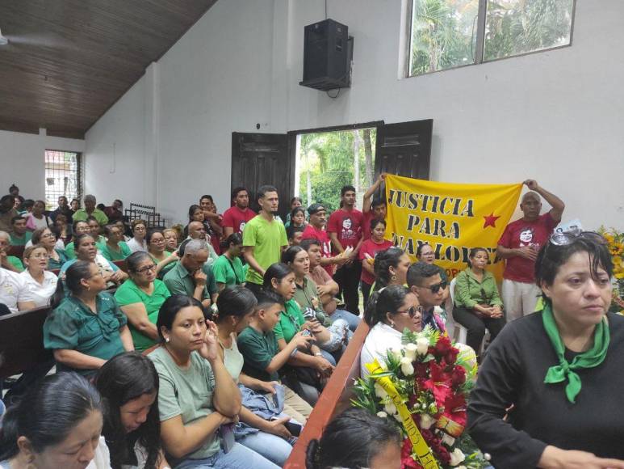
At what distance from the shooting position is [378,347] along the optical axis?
222 cm

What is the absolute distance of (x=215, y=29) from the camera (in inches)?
345

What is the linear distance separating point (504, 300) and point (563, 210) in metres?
1.10

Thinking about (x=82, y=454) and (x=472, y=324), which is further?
(x=472, y=324)

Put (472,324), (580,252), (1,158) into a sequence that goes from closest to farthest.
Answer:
(580,252), (472,324), (1,158)

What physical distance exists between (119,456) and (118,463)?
3cm

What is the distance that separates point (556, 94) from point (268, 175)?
445 cm

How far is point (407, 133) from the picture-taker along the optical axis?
232 inches

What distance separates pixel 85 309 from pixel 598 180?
4.76 meters

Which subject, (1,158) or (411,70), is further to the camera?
(1,158)

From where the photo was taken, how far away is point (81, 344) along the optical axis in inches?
101

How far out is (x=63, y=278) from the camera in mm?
2771

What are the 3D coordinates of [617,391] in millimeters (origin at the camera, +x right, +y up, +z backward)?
(763, -391, -1106)

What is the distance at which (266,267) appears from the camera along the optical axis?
14.5 ft

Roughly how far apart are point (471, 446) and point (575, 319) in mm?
878

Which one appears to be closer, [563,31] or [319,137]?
[563,31]

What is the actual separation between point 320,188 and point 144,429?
279 inches

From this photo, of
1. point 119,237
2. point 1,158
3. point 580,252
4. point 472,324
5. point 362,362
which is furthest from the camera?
point 1,158

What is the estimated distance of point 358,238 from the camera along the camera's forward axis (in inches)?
219

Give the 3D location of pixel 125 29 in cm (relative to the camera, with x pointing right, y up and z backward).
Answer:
(-371, 407, -884)

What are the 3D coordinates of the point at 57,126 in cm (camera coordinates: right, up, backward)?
(-686, 291, -1198)

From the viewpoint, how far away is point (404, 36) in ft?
20.0

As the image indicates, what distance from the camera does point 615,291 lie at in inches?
133
